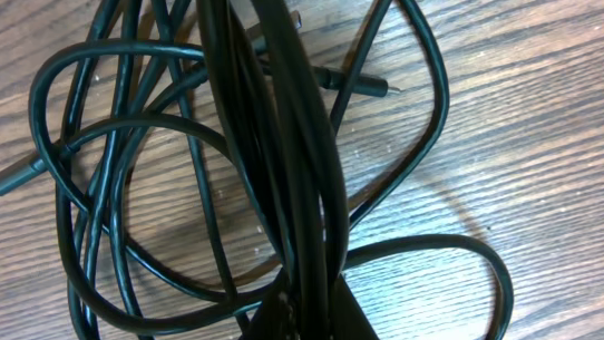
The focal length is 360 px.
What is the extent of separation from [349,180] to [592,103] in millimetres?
98

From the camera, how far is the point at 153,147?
0.489 feet

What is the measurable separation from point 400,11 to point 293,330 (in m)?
0.11

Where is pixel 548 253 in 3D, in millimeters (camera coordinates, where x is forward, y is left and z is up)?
(155, -109, -37)

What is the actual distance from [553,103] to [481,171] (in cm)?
3.6

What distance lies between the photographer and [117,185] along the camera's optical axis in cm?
15.0

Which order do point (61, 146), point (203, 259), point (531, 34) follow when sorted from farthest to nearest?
point (203, 259), point (61, 146), point (531, 34)

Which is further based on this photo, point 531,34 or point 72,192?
point 72,192

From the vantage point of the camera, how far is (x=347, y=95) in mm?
133

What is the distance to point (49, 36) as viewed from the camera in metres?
0.14

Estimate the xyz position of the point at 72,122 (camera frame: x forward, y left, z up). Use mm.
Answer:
(144, 89, 19)

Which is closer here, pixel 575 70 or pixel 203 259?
pixel 575 70

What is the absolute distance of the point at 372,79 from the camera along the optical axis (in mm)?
133

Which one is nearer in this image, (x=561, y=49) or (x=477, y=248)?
(x=561, y=49)

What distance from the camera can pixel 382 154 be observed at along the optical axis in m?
0.14

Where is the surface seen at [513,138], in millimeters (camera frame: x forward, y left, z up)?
(139, -83, 12)

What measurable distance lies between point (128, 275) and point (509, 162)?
6.68 inches

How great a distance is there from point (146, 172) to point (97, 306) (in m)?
0.06

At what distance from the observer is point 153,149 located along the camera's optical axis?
0.489 feet

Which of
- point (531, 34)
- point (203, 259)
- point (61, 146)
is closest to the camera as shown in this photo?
point (531, 34)

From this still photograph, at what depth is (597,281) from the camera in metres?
0.16

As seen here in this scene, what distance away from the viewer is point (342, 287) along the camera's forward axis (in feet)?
0.27
